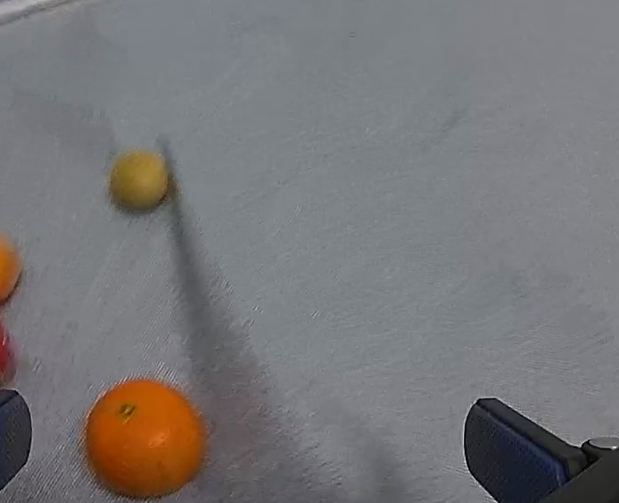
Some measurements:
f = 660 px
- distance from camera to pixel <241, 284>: 25.2 cm
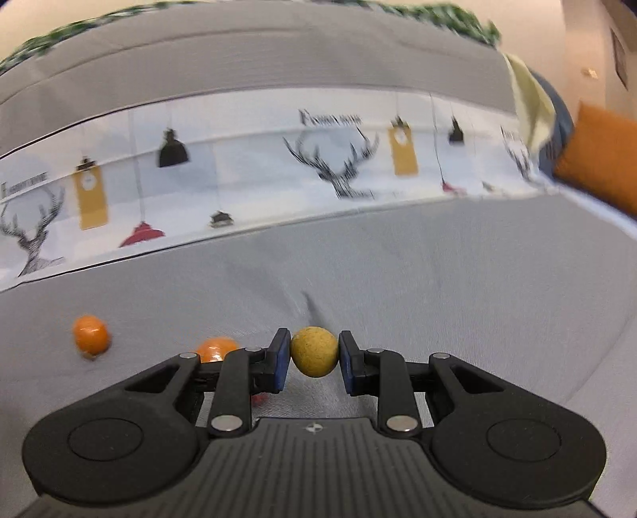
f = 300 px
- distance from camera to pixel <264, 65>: 44.6 cm
